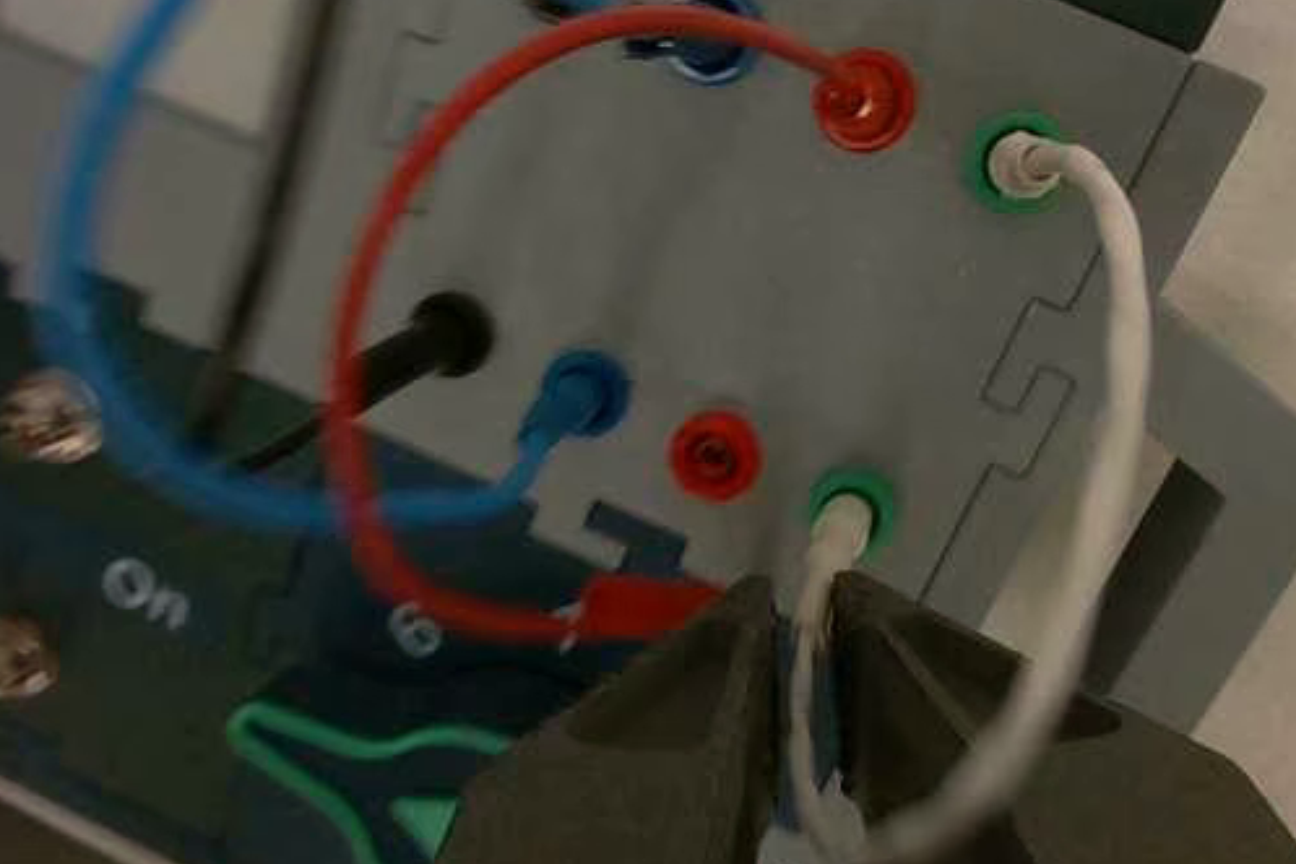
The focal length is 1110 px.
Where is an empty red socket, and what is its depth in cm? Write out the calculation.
Location: (711, 456)
Edges: (667, 456), (763, 456)
Size in the image = 763 - 667 = 96 px
Physical size ~ 1.4 cm
Distance from the camera = focal length * physical size / size in the image = 1110 * 1.4 / 96 = 16.2 cm
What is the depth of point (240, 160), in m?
0.17
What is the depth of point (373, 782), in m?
0.17
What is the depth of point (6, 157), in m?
0.17
